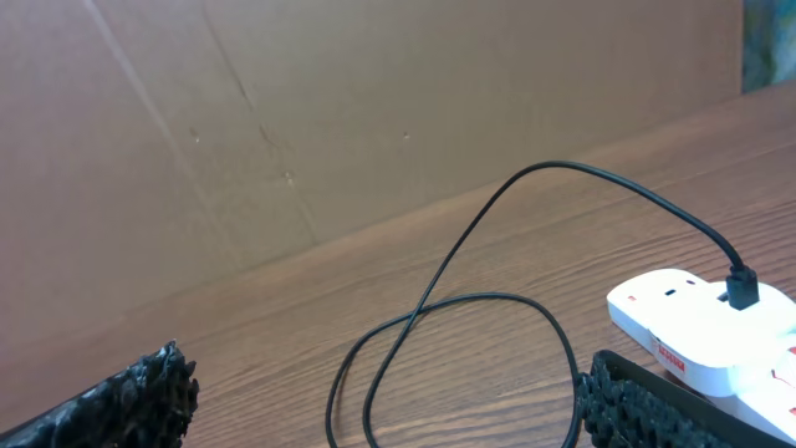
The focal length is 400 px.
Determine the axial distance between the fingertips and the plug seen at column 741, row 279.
11.2 centimeters.

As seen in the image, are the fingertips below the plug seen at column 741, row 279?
Yes.

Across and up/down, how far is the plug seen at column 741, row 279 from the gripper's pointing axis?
Right 18.6 centimeters / down 4.6 centimeters.

